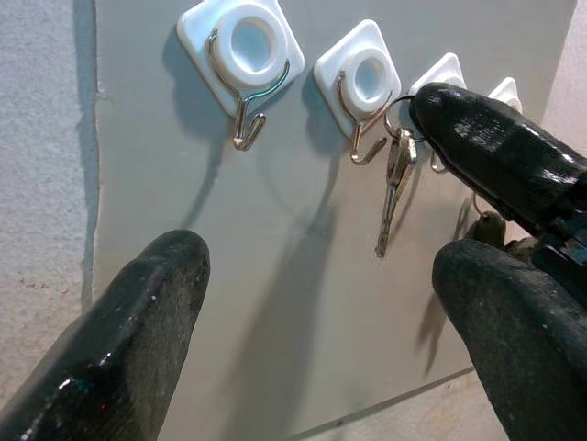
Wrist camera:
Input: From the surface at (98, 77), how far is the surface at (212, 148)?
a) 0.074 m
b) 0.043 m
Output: b
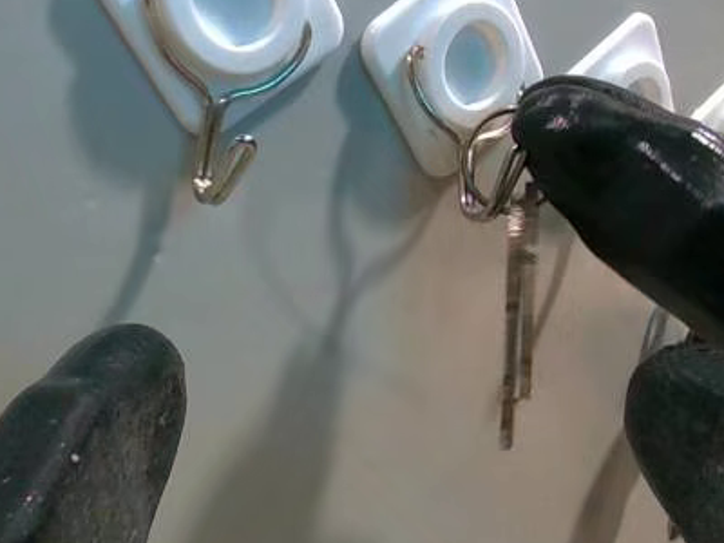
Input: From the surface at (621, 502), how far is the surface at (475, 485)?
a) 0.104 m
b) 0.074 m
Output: b
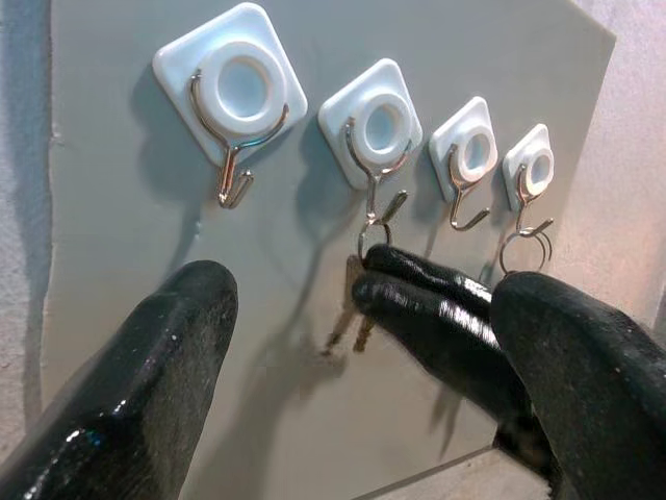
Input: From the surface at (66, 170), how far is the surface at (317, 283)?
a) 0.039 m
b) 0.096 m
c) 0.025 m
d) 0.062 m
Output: b
